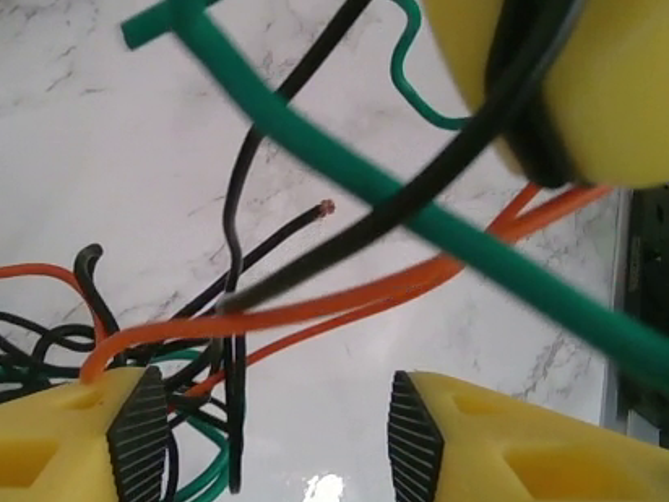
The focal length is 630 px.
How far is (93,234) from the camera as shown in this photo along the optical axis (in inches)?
8.90

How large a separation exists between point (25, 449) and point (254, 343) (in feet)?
0.563

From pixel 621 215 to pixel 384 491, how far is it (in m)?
0.276

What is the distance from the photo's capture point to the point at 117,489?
0.254ft

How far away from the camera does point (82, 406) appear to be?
78 mm

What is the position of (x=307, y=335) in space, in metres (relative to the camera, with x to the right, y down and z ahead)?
(-0.011, 0.033, 0.256)

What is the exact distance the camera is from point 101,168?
0.786 feet

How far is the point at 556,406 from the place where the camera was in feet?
1.044

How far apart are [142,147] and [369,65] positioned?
0.525 ft

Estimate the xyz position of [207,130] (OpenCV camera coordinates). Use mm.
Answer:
(-57, -54, 276)

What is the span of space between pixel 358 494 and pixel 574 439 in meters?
0.179

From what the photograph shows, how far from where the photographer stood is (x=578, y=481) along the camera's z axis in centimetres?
7.6

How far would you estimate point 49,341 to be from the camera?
0.199m

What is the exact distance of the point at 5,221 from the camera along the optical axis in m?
0.210

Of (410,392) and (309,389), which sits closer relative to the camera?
(410,392)

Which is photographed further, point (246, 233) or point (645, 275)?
point (645, 275)

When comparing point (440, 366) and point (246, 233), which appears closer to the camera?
point (246, 233)

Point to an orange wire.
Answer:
[406, 298]
